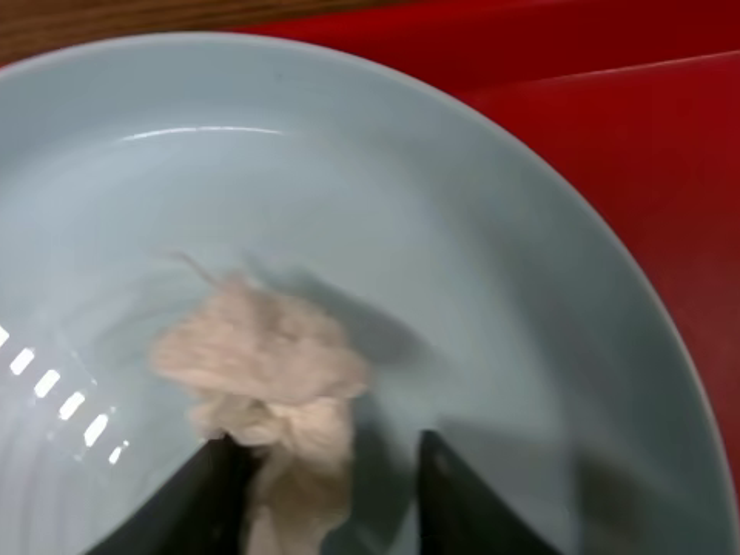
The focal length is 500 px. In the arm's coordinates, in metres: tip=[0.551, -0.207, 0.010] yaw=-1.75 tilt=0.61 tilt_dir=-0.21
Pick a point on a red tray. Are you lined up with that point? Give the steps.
Red tray: at (659, 93)
Going straight down, the gripper lands at: (326, 456)
Offset right in the picture: about 0.079 m
Offset up in the picture: about 0.080 m
Picture right, in the arm's axes = (cos(yaw), sin(yaw)) = (cos(-1.75), sin(-1.75)) = (-0.178, -0.984)
Picture up, in the arm's axes = (-sin(yaw), cos(yaw)) = (0.984, -0.178)
Move = offset right * picture right + offset up * picture up = 0.079 * (-0.178, -0.984) + 0.080 * (0.984, -0.178) = (0.065, -0.092) m
Target = tip + move = (0.551, -0.207) + (0.065, -0.092) = (0.616, -0.299) m
Length of the move = sqrt(0.065^2 + (-0.092)^2) = 0.113 m
Lined up (within 0.02 m)? 0.113 >= 0.02, so no
